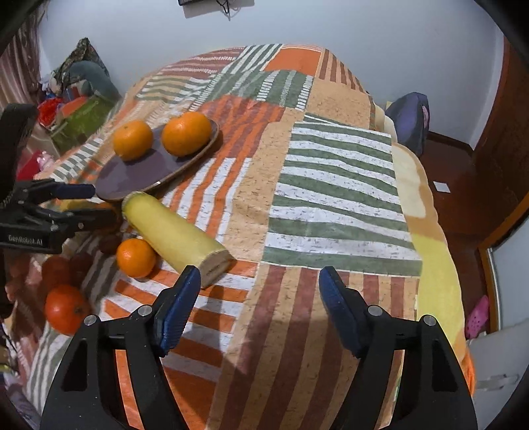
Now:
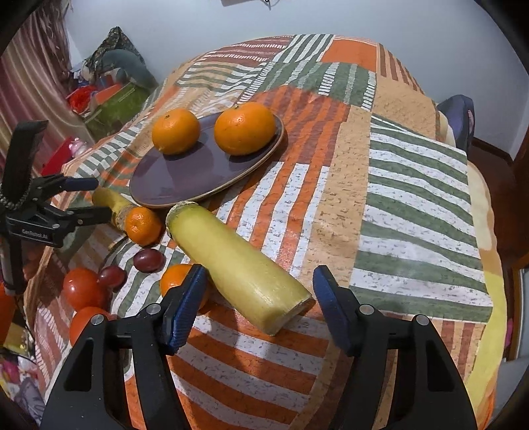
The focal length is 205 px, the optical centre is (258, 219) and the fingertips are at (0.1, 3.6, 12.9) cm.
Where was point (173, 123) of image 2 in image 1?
[130, 133]
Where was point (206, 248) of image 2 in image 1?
[152, 227]
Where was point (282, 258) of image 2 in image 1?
[210, 229]
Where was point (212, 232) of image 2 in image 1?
[157, 214]
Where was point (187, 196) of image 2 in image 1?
[139, 188]
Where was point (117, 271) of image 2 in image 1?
[85, 256]
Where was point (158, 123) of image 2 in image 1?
[118, 133]
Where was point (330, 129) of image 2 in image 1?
[258, 128]
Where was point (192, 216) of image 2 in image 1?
[141, 202]
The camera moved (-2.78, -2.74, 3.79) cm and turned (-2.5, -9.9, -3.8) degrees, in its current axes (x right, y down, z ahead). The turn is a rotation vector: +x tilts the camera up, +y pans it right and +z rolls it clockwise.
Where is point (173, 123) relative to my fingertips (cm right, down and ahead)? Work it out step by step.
Same point in image 1: (130, 133)
Lens distortion: too large to triangulate
Depth ≈ 21.3 cm
Right of the camera ≈ -10.3 cm
Down from the camera ≈ -11.5 cm
From the fingertips = (right, down, depth) - fingertips = (-10.3, -11.5, 21.3) - (0.1, 3.6, 12.9) = (-10.4, -15.1, 8.4) cm
Between the fingers? no
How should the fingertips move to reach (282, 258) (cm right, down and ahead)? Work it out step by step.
Same point in image 1: (210, 229)
Lens distortion: small
With the camera's turn undone = (210, 229) rotated by (2.5, 9.9, 3.8) degrees = (246, 218)
Shift in y = 218 - 258 = -40 px
Pixels from centre = 218 - 219 = -1 px
Depth = (focal length × move down - pixels from centre × move ahead) / shift = (205 × (-2.74) - (-1) × 3.79) / (-40) = (-561.7 - (-3.79)) / (-40) = -557.91 / (-40) = 13.9 cm
Right of the camera = (x - centre x) × depth / focal length = (282 - 258) × 13.9 / 205 = 1.6 cm
Down from the camera = (y - centre y) × depth / focal length = (258 - 219) × 13.9 / 205 = 2.6 cm
From the fingertips = (right, down, depth) - fingertips = (1.6, 2.6, 13.9) - (0.1, 3.6, 12.9) = (1.5, -1.0, 1.0) cm
Between the fingers? maybe
